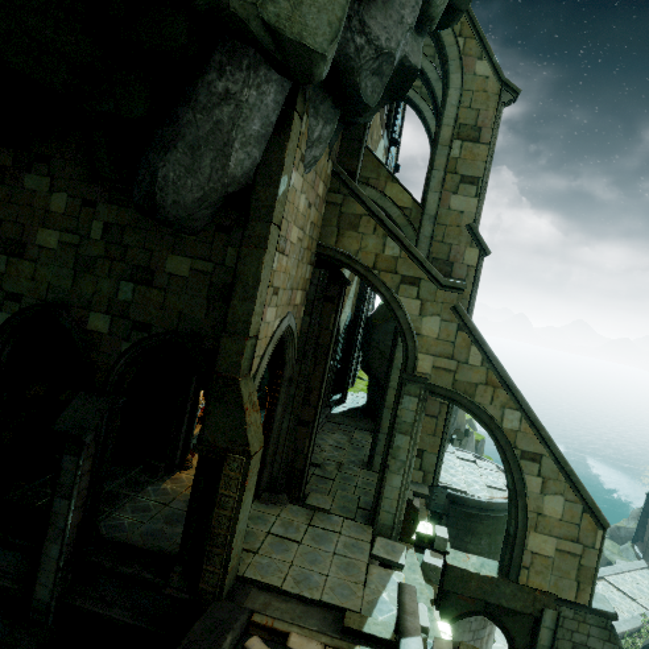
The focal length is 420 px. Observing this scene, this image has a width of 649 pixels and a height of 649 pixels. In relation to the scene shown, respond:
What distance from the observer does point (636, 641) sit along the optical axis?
75.5 feet

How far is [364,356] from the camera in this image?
23.4 meters

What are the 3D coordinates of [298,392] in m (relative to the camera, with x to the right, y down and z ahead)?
(-0.74, 2.03, 13.15)

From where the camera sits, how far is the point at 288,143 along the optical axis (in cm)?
858

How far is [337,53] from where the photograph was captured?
8.37 m

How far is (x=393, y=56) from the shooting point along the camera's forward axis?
906cm

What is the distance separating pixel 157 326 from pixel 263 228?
3.16 meters

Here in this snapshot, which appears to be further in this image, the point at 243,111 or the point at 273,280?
the point at 273,280

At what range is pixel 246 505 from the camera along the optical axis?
940cm

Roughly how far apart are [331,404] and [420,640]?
1526 centimetres

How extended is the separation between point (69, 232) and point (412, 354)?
9.16 metres

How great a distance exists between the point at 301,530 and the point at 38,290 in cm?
887

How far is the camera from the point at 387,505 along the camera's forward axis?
12562mm

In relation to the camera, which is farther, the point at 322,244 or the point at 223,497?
the point at 322,244

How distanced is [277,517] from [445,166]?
13419 mm

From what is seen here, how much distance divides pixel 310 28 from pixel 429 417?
13.5 meters

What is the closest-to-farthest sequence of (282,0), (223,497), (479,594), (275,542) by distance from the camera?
(282,0) < (223,497) < (275,542) < (479,594)

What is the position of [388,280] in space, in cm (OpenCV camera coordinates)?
(192, -133, 1231)

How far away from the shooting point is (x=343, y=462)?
677 inches

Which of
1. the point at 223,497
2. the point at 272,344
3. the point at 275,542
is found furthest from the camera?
the point at 275,542

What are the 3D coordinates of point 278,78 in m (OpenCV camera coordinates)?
(-0.90, -4.95, 8.18)

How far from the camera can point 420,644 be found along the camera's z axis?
6980mm

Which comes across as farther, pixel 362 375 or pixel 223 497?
pixel 362 375
